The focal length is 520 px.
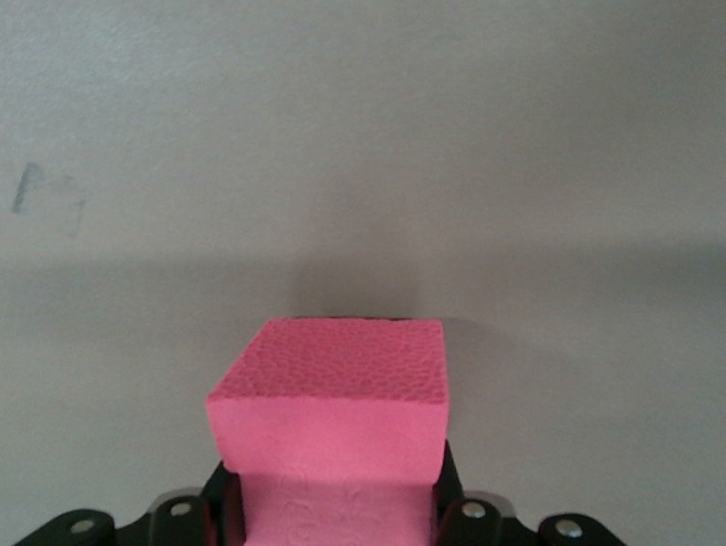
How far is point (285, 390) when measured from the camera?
0.123 m

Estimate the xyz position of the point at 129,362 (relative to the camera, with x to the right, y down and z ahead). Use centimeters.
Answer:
(-9.0, 3.5, 19.8)

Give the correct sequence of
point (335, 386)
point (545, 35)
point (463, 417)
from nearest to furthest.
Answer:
1. point (335, 386)
2. point (545, 35)
3. point (463, 417)

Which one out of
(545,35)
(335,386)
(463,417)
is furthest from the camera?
(463,417)

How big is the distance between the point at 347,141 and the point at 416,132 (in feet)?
0.076

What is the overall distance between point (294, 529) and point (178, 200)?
0.115m

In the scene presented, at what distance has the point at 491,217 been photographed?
17.7 centimetres

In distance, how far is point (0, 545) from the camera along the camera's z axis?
22.3 centimetres

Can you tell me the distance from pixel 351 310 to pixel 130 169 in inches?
3.61

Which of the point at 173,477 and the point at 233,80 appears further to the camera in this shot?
the point at 173,477

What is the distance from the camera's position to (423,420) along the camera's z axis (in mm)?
119

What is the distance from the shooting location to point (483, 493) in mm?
190

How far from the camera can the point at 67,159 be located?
18.2 centimetres

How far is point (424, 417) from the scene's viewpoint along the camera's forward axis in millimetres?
119

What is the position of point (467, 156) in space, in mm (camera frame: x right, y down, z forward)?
(35, -39, 173)

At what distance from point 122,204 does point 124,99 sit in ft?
0.117

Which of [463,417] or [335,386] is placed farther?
[463,417]

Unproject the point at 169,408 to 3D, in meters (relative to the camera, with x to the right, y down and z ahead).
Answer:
(-0.076, 0.053, 0.201)

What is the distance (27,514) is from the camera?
21.8 cm

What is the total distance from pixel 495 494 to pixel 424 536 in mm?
64

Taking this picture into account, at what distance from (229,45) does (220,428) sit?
4.76 inches

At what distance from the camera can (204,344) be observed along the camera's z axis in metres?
0.194

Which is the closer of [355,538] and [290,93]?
[355,538]
